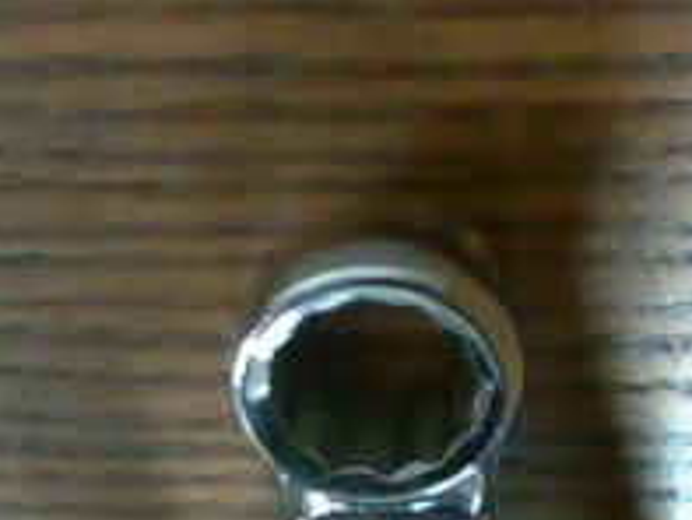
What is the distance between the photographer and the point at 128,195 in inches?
3.11

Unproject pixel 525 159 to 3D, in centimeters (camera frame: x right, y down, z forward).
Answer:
(1.2, -0.7, 7.5)

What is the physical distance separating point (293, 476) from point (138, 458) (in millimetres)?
17

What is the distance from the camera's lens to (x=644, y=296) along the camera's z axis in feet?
0.260

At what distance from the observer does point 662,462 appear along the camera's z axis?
0.278ft

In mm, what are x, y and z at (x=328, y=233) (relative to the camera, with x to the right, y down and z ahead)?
(-1, -2, 79)

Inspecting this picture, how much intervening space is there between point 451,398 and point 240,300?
1.6 centimetres

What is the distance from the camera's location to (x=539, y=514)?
8.8 cm

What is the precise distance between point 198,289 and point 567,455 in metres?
0.030

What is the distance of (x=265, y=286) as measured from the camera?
0.077 metres

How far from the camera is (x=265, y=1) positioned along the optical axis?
0.073 m

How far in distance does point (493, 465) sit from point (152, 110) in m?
0.033

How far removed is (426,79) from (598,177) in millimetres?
13

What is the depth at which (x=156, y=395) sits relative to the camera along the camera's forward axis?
86mm

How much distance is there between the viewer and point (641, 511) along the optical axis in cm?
8.7

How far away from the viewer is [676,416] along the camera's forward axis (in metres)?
0.083

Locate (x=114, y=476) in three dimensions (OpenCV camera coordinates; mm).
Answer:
(-18, 17, 89)
